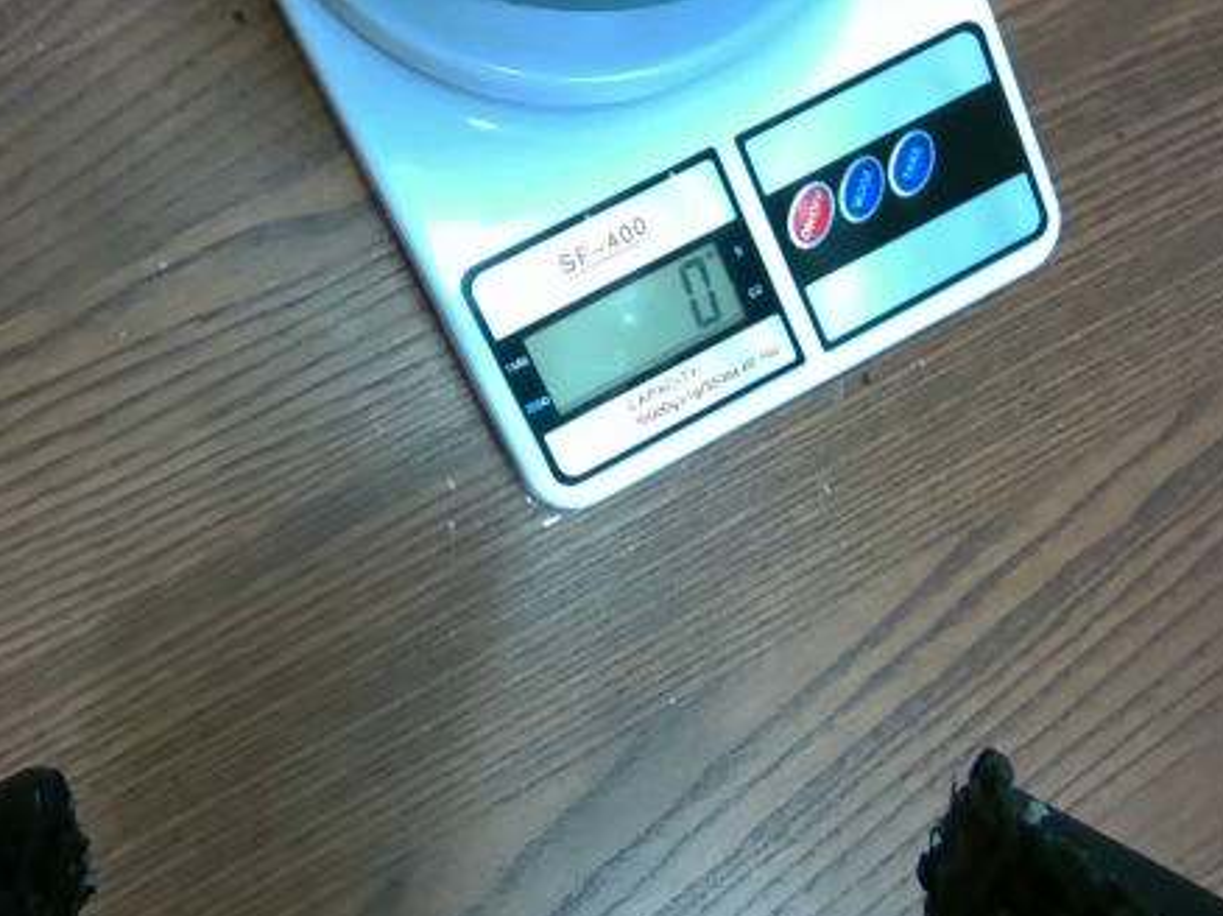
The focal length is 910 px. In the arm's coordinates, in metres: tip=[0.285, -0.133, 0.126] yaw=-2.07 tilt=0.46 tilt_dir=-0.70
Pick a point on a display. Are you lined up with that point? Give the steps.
Display: at (671, 308)
Spot straight below the gripper: (468, 633)
Gap right in the picture ~ 0.046 m
Gap up in the picture ~ 0.079 m
Picture right, in the arm's axes = (cos(yaw), sin(yaw)) = (cos(-2.07), sin(-2.07)) = (-0.479, -0.878)
Picture up, in the arm's axes = (-sin(yaw), cos(yaw)) = (0.878, -0.479)
Move = gap right * picture right + gap up * picture up = 0.046 * (-0.479, -0.878) + 0.079 * (0.878, -0.479) = (0.047, -0.078) m
Target = tip + move = (0.285, -0.133) + (0.047, -0.078) = (0.332, -0.211) m
Length of the move = sqrt(0.047**2 + (-0.078)**2) = 0.091 m
Lined up (within 0.02 m)? 0.091 >= 0.02, so no
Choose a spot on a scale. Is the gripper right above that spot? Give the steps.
Scale: at (713, 188)
Spot straight below the gripper: (468, 633)
Gap right in the picture ~ 0.055 m
Gap up in the picture ~ 0.106 m
Picture right, in the arm's axes = (cos(yaw), sin(yaw)) = (cos(-2.07), sin(-2.07)) = (-0.479, -0.878)
Picture up, in the arm's axes = (-sin(yaw), cos(yaw)) = (0.878, -0.479)
Move = gap right * picture right + gap up * picture up = 0.055 * (-0.479, -0.878) + 0.106 * (0.878, -0.479) = (0.067, -0.099) m
Target = tip + move = (0.285, -0.133) + (0.067, -0.099) = (0.352, -0.232) m
Length of the move = sqrt(0.067**2 + (-0.099)**2) = 0.120 m
Lined up (within 0.02 m)? 0.120 >= 0.02, so no
